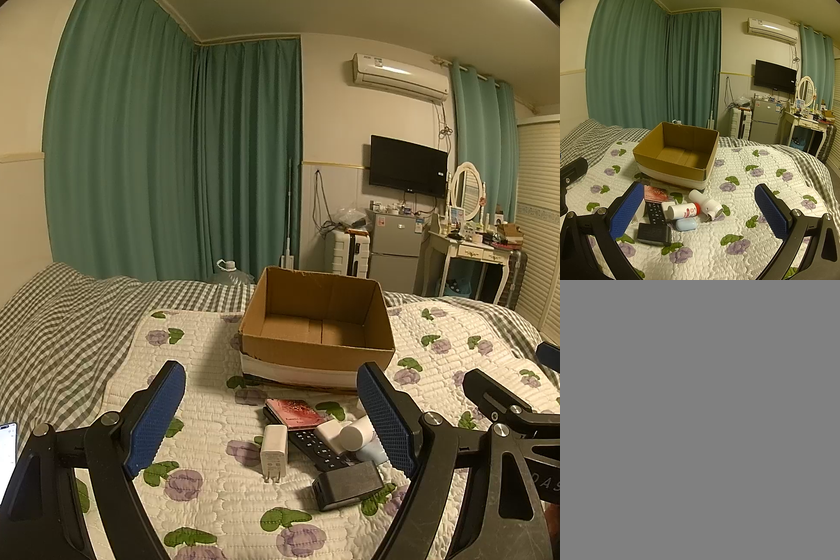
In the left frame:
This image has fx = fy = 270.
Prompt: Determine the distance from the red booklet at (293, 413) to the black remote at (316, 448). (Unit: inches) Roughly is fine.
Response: Looks like 3 in.

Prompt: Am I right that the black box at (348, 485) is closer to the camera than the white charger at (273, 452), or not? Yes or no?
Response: yes

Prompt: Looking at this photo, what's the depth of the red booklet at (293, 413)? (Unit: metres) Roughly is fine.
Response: Estimated at 0.33 m.

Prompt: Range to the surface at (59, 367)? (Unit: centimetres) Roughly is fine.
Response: The depth is 33 cm.

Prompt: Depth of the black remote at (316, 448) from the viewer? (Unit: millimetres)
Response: 273 mm.

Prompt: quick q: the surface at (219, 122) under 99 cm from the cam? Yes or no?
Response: no

